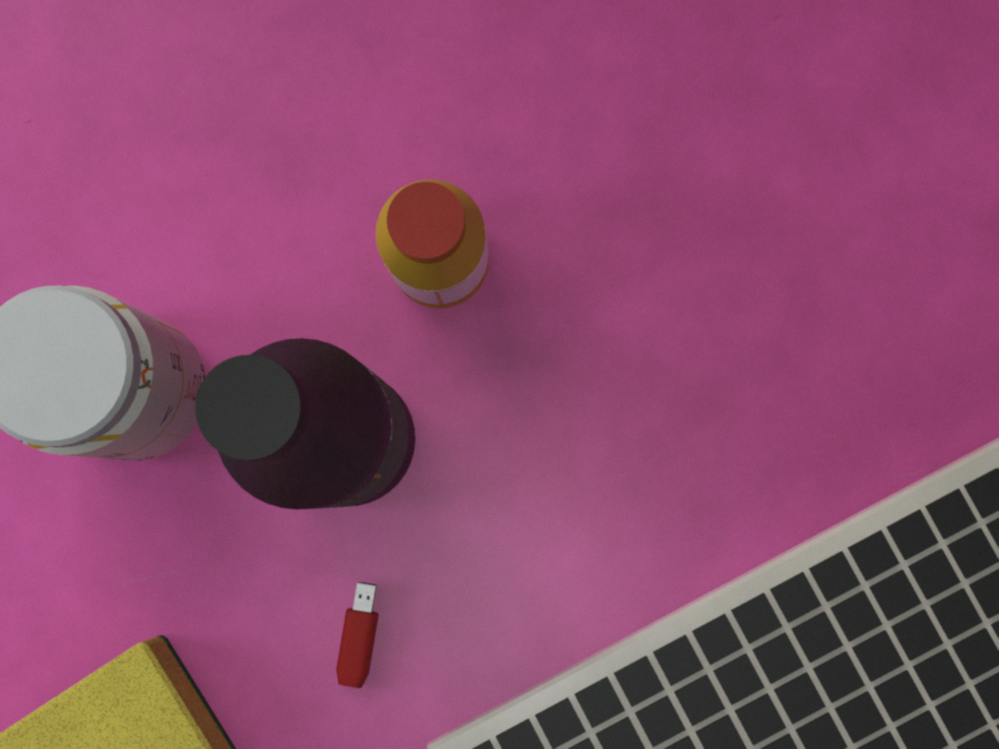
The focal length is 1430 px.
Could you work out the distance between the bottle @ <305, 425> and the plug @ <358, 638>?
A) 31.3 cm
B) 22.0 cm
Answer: B
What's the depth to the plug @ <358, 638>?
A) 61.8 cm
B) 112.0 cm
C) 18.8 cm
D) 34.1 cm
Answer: A
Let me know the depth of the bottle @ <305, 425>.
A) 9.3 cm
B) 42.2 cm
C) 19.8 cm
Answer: B
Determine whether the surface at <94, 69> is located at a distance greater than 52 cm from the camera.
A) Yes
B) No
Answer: A
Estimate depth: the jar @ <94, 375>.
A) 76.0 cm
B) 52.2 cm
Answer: B
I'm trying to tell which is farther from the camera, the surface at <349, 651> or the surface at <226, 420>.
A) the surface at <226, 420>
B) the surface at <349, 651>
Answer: B
